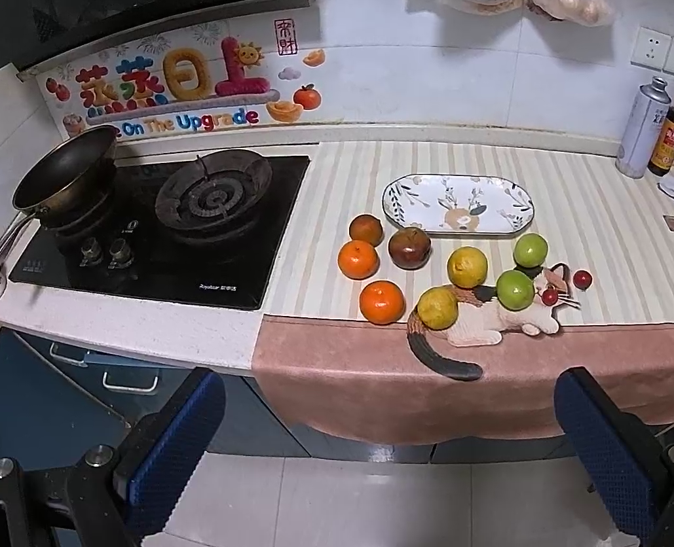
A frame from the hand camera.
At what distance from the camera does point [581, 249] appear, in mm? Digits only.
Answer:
617
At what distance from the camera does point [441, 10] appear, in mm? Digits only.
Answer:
622
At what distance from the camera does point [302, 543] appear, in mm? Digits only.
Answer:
1018
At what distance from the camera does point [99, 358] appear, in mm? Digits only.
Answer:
642
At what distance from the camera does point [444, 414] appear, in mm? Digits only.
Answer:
576
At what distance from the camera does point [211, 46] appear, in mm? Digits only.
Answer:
742
